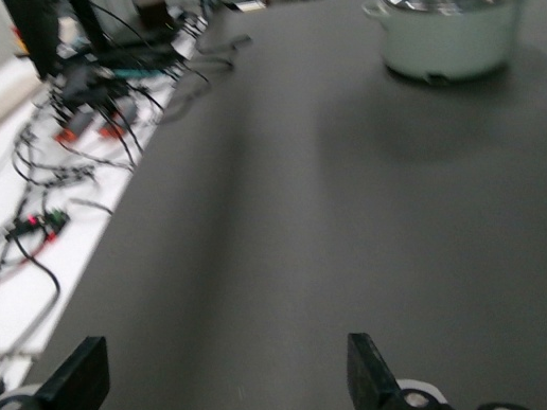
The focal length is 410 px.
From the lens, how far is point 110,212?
0.654 metres

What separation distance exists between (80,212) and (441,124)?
617 millimetres

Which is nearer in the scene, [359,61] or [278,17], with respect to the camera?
[359,61]

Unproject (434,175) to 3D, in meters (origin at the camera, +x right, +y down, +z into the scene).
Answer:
(0.228, -0.042, 0.594)

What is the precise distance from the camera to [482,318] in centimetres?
42.3

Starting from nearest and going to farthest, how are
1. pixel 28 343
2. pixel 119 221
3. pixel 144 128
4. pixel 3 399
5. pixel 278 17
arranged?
pixel 3 399 → pixel 28 343 → pixel 119 221 → pixel 144 128 → pixel 278 17

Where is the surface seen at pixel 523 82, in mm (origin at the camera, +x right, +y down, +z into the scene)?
(440, -217, 739)

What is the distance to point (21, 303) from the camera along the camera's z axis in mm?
540

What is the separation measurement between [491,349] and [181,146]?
22.89 inches

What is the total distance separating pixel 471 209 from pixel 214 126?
18.93 inches

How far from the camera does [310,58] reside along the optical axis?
37.89 inches

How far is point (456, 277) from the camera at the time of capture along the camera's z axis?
0.464m

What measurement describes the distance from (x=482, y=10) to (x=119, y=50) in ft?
2.608

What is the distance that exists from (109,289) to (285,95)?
520 millimetres

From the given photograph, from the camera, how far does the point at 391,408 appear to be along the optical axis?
105 millimetres

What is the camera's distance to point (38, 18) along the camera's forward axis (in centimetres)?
79.0

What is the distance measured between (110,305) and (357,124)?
1.610 ft

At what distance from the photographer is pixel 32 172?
2.602 feet

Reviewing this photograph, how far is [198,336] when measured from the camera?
1.501 ft

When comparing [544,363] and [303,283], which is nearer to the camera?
[544,363]

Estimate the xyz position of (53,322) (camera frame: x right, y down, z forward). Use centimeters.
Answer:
(-28.0, 15.0, 50.7)

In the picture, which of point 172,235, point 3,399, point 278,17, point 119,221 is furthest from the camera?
point 278,17

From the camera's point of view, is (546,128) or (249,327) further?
(546,128)
